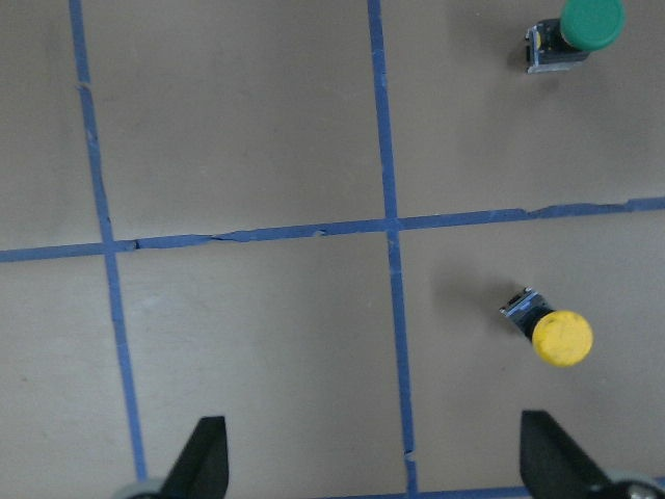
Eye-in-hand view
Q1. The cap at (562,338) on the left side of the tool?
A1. no

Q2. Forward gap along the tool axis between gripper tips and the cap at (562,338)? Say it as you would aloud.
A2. sixteen centimetres

